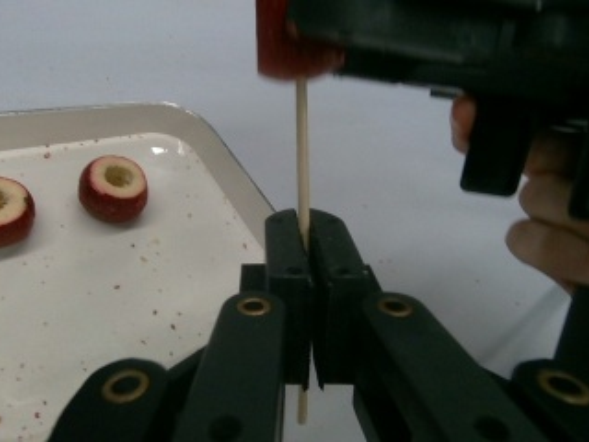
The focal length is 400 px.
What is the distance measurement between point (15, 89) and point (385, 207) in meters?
0.240

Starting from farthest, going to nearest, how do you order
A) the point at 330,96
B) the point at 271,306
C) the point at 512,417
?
1. the point at 330,96
2. the point at 271,306
3. the point at 512,417

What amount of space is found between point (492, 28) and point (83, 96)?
9.07 inches

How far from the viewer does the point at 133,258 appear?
17.3 centimetres

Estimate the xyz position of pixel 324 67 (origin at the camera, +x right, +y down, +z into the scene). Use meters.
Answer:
(0.007, -0.035, 0.090)

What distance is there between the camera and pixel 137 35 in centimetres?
30.1

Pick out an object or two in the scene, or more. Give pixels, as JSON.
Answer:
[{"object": "upright skewer", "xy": [302, 150]}]

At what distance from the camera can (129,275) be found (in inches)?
6.59

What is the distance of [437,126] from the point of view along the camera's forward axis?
396 mm

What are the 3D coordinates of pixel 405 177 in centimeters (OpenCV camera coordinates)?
(8.4, -3.3, 31.3)

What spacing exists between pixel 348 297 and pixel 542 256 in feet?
0.321

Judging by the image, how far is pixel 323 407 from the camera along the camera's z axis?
0.168 metres

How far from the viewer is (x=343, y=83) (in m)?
0.381

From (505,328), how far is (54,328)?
0.236 meters

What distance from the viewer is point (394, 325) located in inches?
2.58

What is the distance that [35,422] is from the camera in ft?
0.400

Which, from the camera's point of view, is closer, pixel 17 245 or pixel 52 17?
pixel 17 245

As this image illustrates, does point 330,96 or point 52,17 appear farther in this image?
point 330,96
